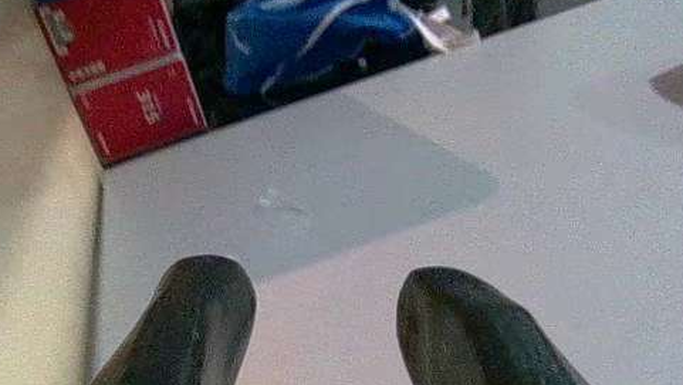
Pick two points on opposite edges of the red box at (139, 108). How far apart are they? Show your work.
Physical span ≈ 9.9 cm
Edge pixels: (126, 71), (153, 148)
Span in pixels = √((153 − 126)² + (148 − 71)²) = 82 px
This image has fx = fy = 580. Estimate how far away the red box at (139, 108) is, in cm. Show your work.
Depth = focal length × physical span ÷ span in pixels = 580 × 9.9 ÷ 82 = 70.0 cm
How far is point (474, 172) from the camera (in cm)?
44.6
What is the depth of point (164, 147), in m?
0.733
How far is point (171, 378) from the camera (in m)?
0.066
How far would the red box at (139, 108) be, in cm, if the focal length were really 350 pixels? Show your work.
Depth = focal length × physical span ÷ span in pixels = 350 × 9.9 ÷ 82 = 42.3 cm
